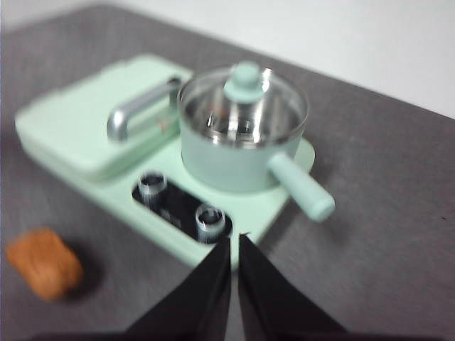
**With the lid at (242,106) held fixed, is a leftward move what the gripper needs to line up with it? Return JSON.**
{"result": false}

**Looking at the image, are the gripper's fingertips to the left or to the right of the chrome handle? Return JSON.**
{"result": "right"}

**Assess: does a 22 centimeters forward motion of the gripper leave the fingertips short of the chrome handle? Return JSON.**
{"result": true}

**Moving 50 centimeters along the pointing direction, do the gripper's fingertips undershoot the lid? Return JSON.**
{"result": false}

